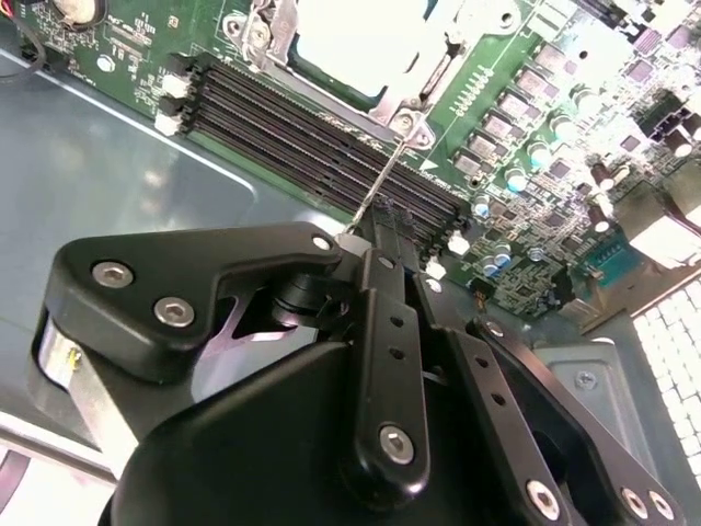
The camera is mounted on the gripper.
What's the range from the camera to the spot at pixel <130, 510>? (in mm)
Estimated at 48 millimeters.

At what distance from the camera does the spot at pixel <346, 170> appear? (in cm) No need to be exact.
The spot at pixel <346, 170> sits about 21 centimeters away.

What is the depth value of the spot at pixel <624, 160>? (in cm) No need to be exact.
Close to 18 centimeters.

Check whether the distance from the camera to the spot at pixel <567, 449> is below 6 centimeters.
No

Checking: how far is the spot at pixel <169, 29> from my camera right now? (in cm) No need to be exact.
The depth is 19 centimeters.

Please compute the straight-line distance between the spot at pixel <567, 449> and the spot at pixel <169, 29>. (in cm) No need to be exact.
It comes to 21 centimeters.

